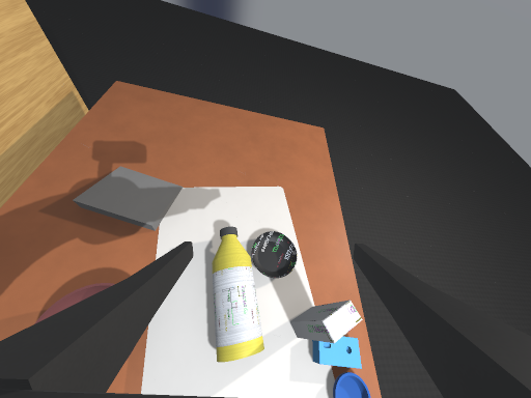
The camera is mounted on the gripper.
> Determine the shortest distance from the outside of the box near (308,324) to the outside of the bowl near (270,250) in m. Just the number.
0.06
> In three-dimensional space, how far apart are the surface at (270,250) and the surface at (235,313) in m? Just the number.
0.14
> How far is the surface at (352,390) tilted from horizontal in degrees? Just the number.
0
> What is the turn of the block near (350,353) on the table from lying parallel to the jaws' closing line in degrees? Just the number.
5
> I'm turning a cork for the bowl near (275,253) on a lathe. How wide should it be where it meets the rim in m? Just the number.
0.08
